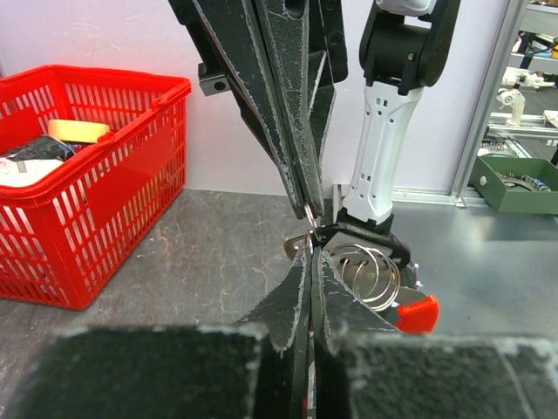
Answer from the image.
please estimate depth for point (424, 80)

42.4 centimetres.

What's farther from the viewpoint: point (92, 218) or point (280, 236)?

Point (280, 236).

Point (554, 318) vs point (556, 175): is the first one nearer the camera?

Yes.

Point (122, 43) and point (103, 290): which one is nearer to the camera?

Point (103, 290).

